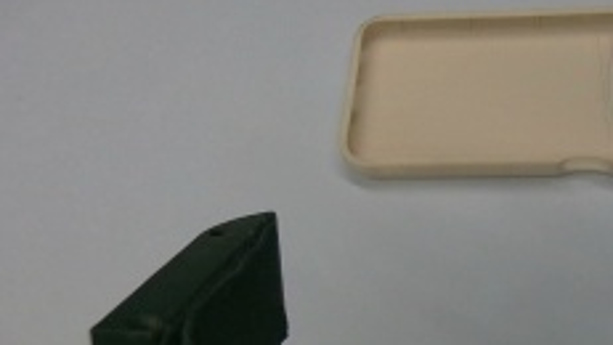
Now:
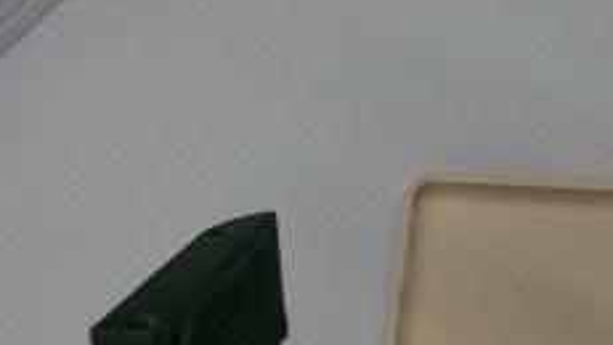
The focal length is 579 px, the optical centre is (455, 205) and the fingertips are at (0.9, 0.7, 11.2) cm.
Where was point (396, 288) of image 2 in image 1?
[348, 106]
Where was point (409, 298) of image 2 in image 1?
[360, 118]
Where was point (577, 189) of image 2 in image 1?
[509, 21]
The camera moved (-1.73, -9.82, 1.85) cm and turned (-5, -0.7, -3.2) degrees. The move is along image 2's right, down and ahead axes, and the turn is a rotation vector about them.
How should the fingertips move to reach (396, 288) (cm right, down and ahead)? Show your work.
Same point in image 1: (348, 106)
Lens distortion: small
Corrected for the turn = (348, 106) rotated by (5, 0.7, 3.2) degrees = (361, 48)
Shift in y = 48 - 288 = -240 px
Pixels from centre = 48 - 205 = -157 px
Depth = (focal length × move down - pixels from centre × move ahead) / shift = (579 × (-9.82) - (-157) × 1.85) / (-240) = (-5685.78 - (-290.45)) / (-240) = -5395.33 / (-240) = 22.5 cm
Right of the camera = (x - centre x) × depth / focal length = (396 - 455) × 22.5 / 579 = -2.3 cm
Down from the camera = (y - centre y) × depth / focal length = (288 - 205) × 22.5 / 579 = 3.2 cm
Offset = (right, down, depth) - fingertips = (-2.3, 3.2, 22.5) - (0.9, 0.7, 11.2) = (-3.2, 2.5, 11.3) cm
Would the fingertips close on that exact spot? no
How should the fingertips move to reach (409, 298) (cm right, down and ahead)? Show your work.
Same point in image 1: (360, 118)
Lens distortion: small
Corrected for the turn = (360, 118) rotated by (5, 0.7, 3.2) degrees = (372, 61)
Shift in y = 61 - 298 = -237 px
Pixels from centre = 61 - 205 = -144 px
Depth = (focal length × move down - pixels from centre × move ahead) / shift = (579 × (-9.82) - (-144) × 1.85) / (-237) = (-5685.78 - (-266.4)) / (-237) = -5419.38 / (-237) = 22.9 cm
Right of the camera = (x - centre x) × depth / focal length = (409 - 455) × 22.9 / 579 = -1.8 cm
Down from the camera = (y - centre y) × depth / focal length = (298 - 205) × 22.9 / 579 = 3.7 cm
Offset = (right, down, depth) - fingertips = (-1.8, 3.7, 22.9) - (0.9, 0.7, 11.2) = (-2.7, 3.0, 11.7) cm
Would the fingertips close on that exact spot? no
